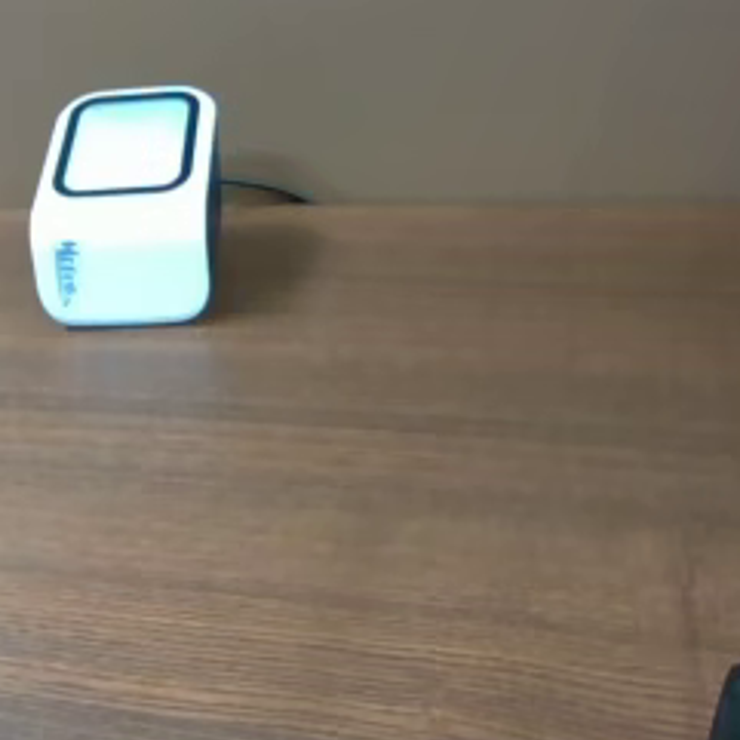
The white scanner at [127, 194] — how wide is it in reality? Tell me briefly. About 9.3 cm.
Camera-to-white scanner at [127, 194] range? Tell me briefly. Around 49.6 cm.
